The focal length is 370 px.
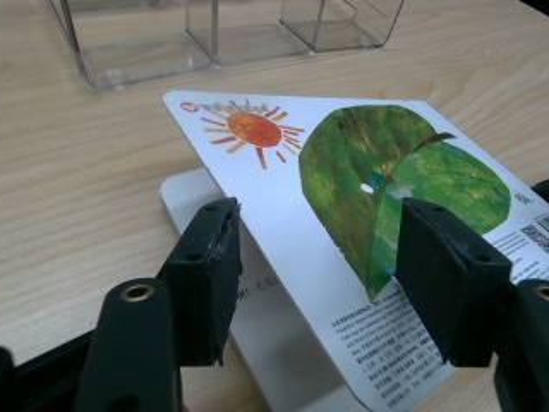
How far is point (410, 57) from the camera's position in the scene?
314 millimetres

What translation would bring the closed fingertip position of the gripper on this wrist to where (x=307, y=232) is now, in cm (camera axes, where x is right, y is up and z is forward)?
(-0.2, -0.2, 0.2)

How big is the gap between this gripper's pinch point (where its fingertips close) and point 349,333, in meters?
0.034

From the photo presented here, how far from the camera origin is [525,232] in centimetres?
16.4

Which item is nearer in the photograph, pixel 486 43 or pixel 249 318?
pixel 249 318

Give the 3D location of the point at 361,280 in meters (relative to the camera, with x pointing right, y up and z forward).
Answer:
(0.024, -0.021, 0.103)

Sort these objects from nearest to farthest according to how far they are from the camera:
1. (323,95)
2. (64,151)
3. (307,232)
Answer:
1. (307,232)
2. (64,151)
3. (323,95)

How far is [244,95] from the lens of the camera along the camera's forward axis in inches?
7.07

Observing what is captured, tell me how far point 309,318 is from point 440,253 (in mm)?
34

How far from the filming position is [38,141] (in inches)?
7.53

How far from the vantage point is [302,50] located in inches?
11.26

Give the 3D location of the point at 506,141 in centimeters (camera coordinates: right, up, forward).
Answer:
(16.5, 4.6, 25.8)

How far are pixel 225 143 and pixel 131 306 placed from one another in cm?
9.2

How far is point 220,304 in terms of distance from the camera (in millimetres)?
77

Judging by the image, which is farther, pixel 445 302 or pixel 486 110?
pixel 486 110

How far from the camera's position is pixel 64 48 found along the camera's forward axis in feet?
0.803

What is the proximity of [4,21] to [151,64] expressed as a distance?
0.108m

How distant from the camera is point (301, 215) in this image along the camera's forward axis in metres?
0.121

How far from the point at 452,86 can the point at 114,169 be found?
25.8cm

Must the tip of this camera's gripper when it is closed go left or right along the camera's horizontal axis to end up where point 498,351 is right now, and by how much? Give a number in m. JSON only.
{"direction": "right", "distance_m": 0.029}

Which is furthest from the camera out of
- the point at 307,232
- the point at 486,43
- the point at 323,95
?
the point at 486,43

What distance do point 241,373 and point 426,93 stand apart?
0.795ft

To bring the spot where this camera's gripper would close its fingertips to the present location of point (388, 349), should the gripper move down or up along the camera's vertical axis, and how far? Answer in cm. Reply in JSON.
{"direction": "down", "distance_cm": 2.8}

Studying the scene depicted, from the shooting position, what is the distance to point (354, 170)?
160mm

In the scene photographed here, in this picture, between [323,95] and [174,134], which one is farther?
[323,95]

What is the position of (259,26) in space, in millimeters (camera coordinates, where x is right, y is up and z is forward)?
(-12, 147, 303)

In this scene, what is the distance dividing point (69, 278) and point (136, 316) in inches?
4.21
